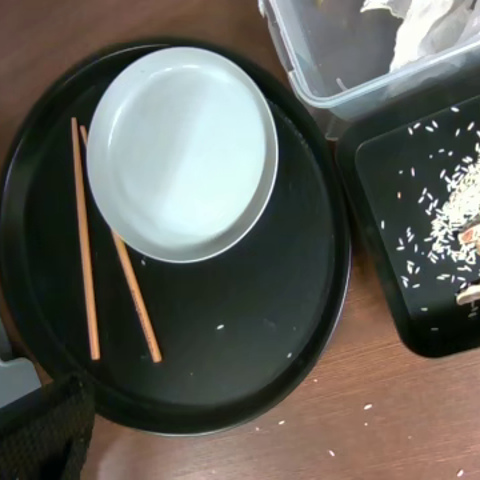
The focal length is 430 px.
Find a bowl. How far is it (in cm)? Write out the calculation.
Location: (183, 152)
Edge pixels: (182, 48), (182, 262)
Size in pixels = 262 − 48 = 214 px
Physical size ≈ 18.7 cm
Distance from the camera = focal length × physical size ÷ size in pixels = 430 × 18.7 ÷ 214 = 37.6 cm
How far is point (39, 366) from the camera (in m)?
0.460
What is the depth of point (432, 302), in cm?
35.8
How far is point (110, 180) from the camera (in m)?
0.411
